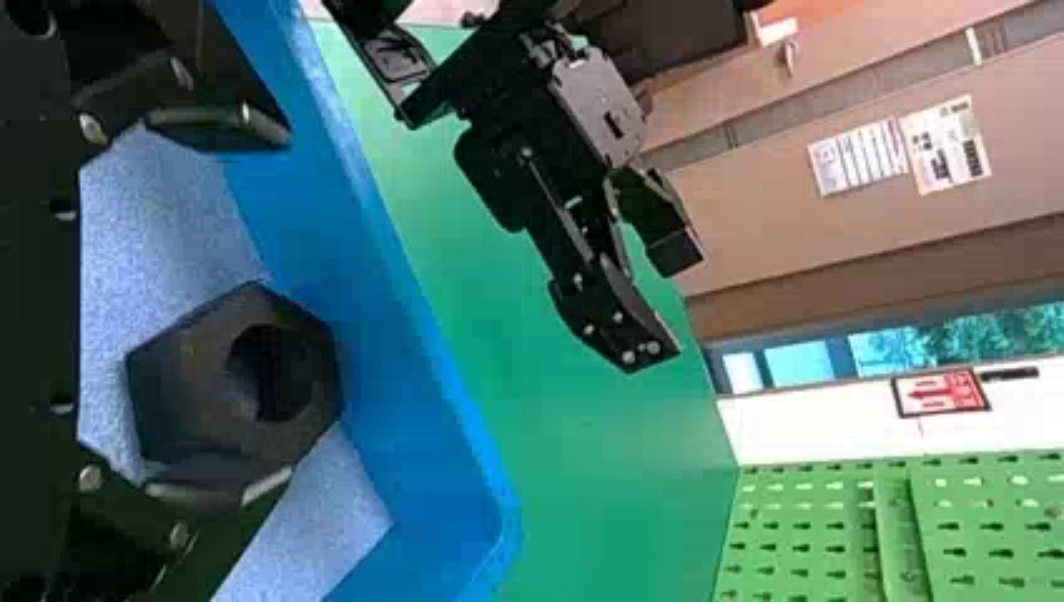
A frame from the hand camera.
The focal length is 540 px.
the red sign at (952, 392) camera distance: 122.7 cm
